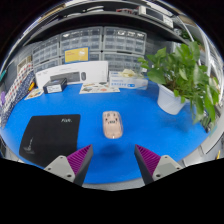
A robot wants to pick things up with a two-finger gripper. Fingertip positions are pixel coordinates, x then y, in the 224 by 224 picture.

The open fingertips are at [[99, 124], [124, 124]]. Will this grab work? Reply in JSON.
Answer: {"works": true}

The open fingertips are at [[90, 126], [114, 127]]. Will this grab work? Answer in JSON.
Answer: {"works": false, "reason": "finger_hits_object"}

